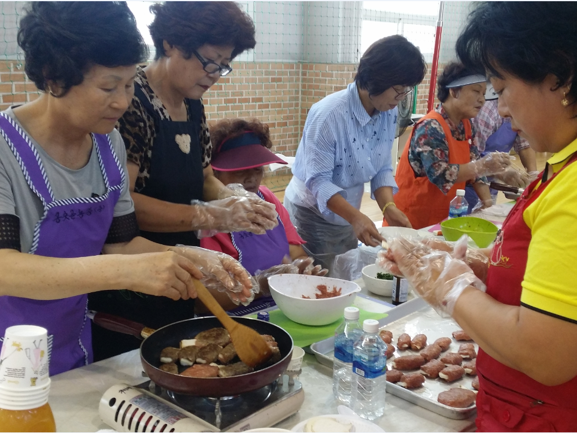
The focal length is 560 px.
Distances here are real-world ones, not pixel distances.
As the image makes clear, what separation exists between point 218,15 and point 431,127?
1.74 metres

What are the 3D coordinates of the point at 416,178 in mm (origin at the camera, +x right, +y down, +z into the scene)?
(802, -239, 3475)

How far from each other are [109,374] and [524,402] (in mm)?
1068

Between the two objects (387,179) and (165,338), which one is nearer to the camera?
(165,338)

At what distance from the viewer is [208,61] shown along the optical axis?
6.68 feet

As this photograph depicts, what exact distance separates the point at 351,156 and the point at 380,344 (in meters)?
1.80

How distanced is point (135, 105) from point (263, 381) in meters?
1.17

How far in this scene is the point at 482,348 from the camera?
1.12 m

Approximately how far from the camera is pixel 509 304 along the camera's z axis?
3.68ft

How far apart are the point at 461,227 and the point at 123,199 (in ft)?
5.60

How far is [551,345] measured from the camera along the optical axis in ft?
3.13

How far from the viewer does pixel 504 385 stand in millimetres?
1173

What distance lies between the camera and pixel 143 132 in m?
2.02

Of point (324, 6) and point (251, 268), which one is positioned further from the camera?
point (324, 6)

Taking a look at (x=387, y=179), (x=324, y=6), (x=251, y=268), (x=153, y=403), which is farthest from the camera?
(x=324, y=6)

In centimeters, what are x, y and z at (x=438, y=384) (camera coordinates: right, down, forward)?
(42, 47, 155)

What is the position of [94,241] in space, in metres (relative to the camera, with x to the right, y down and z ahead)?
(-0.57, 0.07, 1.68)

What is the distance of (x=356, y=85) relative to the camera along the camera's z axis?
299cm

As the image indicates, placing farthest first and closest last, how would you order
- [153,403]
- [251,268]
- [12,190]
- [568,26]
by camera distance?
[251,268] > [12,190] > [153,403] > [568,26]

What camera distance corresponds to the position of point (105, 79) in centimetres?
152

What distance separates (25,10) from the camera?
5.07ft

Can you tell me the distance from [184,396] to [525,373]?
29.7 inches
